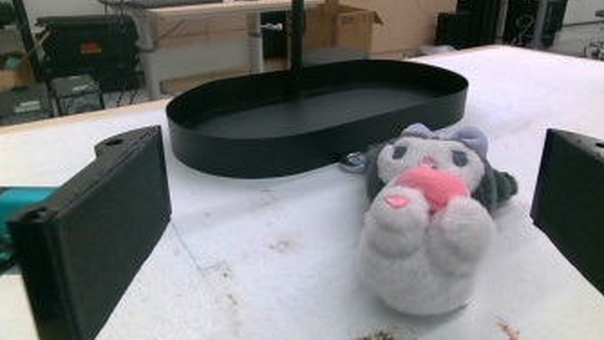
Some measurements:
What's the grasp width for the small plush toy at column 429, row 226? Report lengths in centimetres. roughly 4.1 cm
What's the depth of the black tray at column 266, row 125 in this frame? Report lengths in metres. The black tray at column 266, row 125 sits about 0.348 m away.
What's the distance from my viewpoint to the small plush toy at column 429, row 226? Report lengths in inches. That's 5.7 in.
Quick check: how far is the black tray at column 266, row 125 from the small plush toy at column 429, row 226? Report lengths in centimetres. About 22.3 cm.
